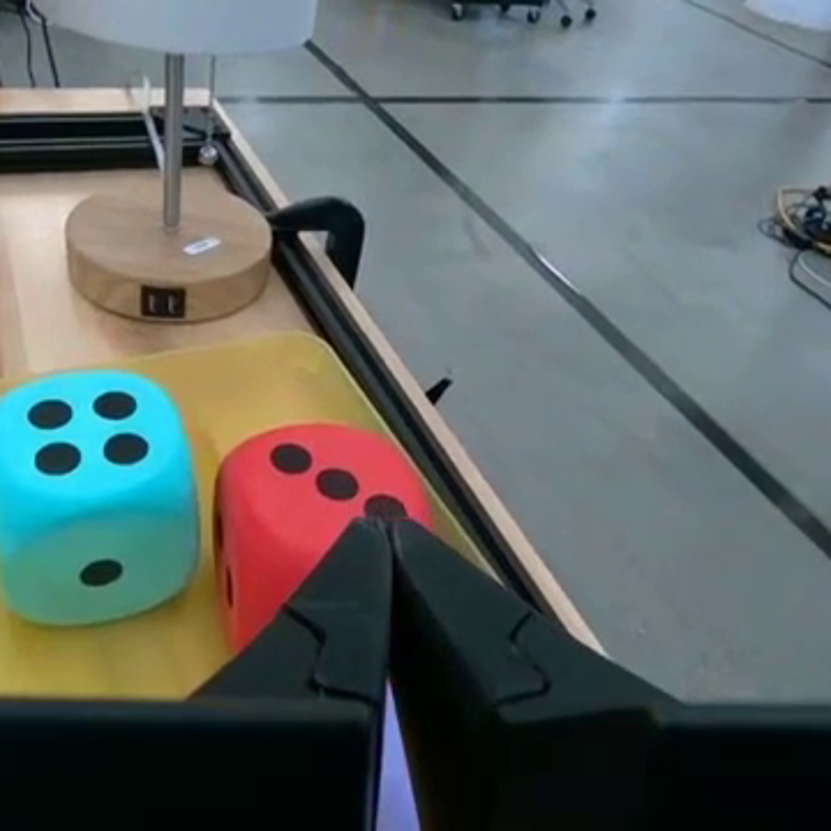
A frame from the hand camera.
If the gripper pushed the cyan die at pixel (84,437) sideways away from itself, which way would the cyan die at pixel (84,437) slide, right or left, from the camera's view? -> Left.
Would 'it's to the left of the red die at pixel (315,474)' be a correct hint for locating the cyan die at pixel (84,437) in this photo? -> Yes.
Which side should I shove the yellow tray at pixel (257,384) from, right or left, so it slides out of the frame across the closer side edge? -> Right.
